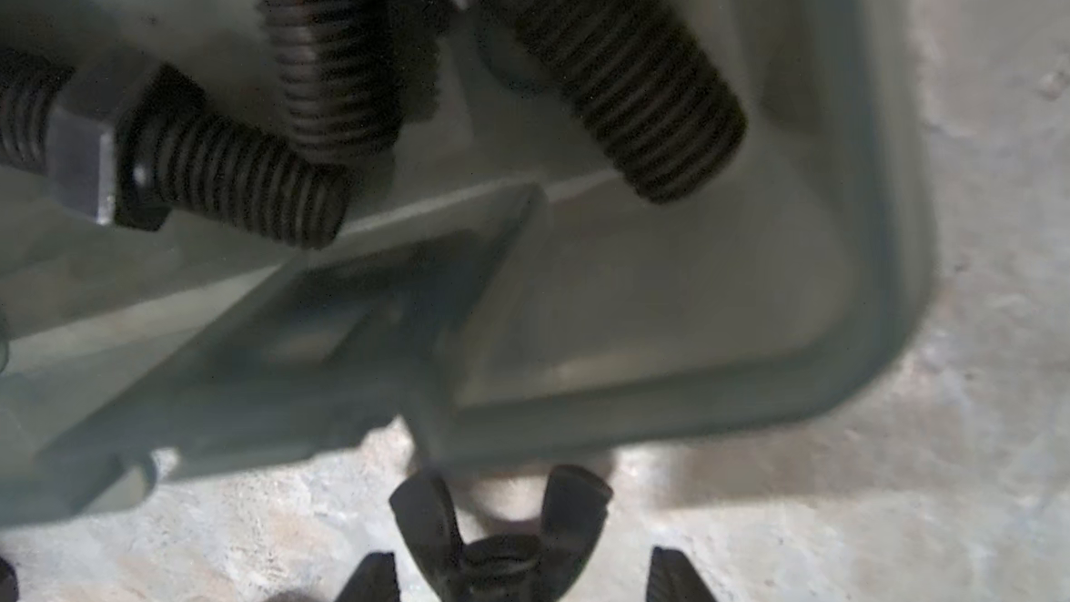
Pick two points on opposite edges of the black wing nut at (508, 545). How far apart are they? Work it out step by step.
Actual size ≈ 3.3 cm
Edge pixels: (408, 549), (596, 543)
Size in the image = √((596 − 408)² + (549 − 543)²) = 188 px
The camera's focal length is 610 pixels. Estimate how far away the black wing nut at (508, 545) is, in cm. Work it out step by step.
Depth = focal length × actual size / size in the image = 610 × 3.3 / 188 = 10.7 cm
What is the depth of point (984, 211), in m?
0.08
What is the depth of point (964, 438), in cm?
8.9
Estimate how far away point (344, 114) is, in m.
0.08
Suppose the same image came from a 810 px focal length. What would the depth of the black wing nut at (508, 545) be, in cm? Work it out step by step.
Depth = focal length × actual size / size in the image = 810 × 3.3 / 188 = 14.2 cm
